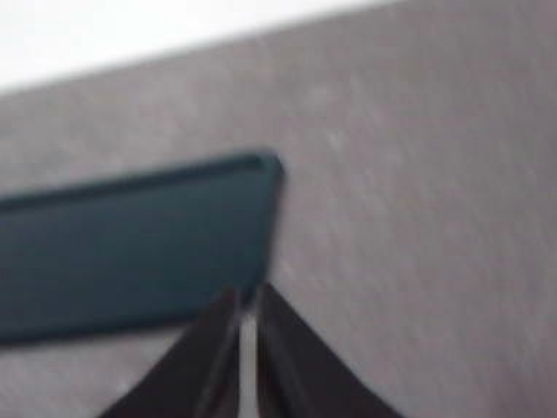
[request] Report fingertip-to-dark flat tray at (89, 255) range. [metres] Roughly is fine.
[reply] Roughly 0.33 m.
